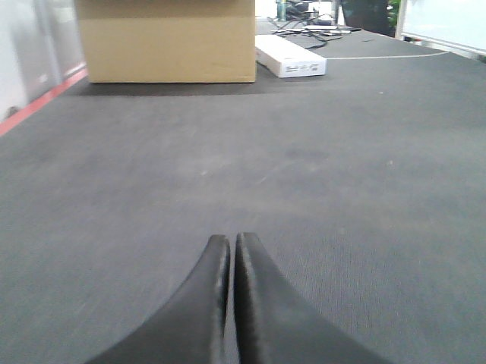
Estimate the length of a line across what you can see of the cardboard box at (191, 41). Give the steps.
True size ~ 44.7 cm
Edges: (81, 41), (254, 41)
Apparent size = 254 - 81 = 173 px
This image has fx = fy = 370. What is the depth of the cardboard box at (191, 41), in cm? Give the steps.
Distance from the camera = focal length * true size / apparent size = 370 * 44.7 / 173 = 95.6 cm
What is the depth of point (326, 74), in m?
1.109
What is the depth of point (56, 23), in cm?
109.2
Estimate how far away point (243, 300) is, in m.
0.096
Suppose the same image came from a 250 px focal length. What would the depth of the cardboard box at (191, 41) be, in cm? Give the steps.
Distance from the camera = focal length * true size / apparent size = 250 * 44.7 / 173 = 64.6 cm
